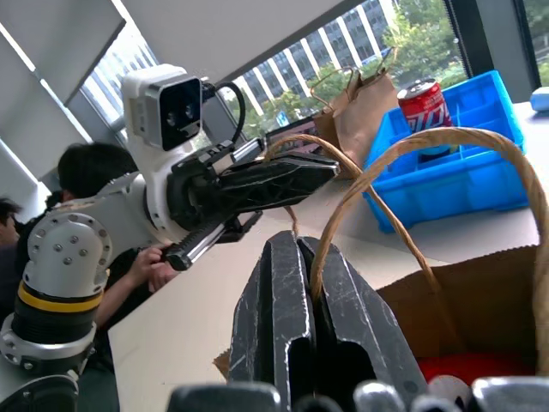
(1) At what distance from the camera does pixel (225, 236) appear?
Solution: 22.4 cm.
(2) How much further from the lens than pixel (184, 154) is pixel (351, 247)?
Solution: 26.2 cm.
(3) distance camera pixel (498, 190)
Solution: 39.7 cm.
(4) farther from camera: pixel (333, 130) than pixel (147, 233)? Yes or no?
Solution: Yes.
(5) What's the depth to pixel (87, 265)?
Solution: 25.5 cm.
